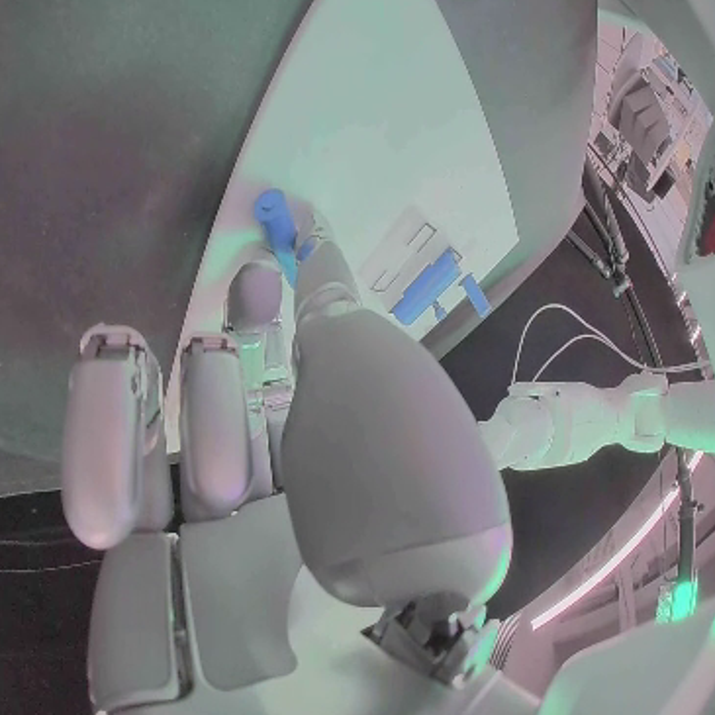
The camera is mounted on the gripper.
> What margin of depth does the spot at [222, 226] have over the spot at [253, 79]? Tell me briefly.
Looks like 34mm.
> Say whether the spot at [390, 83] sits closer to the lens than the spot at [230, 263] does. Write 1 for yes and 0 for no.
1
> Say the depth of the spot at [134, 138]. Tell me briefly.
Roughly 52mm.
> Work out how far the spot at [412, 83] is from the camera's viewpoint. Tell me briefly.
Close to 90mm.
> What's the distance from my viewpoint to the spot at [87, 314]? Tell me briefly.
About 82mm from the camera.
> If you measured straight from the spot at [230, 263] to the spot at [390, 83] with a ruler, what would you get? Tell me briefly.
Roughly 99mm in a straight line.
